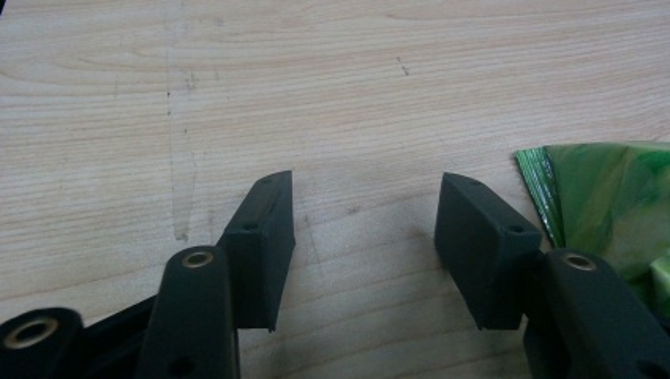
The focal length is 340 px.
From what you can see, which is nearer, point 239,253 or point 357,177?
point 239,253

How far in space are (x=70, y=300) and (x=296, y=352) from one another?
69 millimetres

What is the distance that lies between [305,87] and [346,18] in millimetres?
50

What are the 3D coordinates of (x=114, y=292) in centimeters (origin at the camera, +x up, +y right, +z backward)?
(-3.1, -6.6, -10.2)

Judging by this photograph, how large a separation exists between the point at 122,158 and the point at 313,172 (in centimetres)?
7.0

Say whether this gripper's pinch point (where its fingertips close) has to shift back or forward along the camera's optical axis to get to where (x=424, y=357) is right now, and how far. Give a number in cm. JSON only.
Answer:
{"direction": "back", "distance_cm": 2.0}

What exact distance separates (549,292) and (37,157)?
0.538 feet

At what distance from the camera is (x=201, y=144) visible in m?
0.13

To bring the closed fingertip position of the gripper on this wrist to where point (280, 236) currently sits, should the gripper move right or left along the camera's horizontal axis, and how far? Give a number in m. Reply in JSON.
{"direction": "left", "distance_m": 0.023}

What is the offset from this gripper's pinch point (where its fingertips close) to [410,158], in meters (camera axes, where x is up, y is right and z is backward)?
(0.019, 0.018, -0.012)

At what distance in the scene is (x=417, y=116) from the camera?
135 mm

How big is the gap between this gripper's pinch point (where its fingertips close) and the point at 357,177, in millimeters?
14

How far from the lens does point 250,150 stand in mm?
127

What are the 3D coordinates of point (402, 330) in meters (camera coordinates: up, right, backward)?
(-0.040, 0.019, -0.097)

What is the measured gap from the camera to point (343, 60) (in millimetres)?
150

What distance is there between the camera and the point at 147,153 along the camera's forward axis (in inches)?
4.96

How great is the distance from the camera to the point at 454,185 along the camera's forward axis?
8.7cm

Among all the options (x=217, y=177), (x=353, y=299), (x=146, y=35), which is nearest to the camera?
(x=353, y=299)

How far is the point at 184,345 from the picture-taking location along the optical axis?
0.159 feet

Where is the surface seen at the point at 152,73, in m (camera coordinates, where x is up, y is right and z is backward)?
(0.050, -0.078, -0.146)

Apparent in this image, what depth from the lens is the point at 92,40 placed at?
0.509 feet

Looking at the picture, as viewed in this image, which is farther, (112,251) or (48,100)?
(48,100)

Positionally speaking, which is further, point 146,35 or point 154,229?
point 146,35

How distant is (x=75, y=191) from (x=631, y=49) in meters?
0.24

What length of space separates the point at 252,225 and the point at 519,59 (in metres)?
0.14

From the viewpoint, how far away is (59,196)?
0.384ft

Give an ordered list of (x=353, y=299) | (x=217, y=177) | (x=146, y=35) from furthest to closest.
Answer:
(x=146, y=35) > (x=217, y=177) > (x=353, y=299)
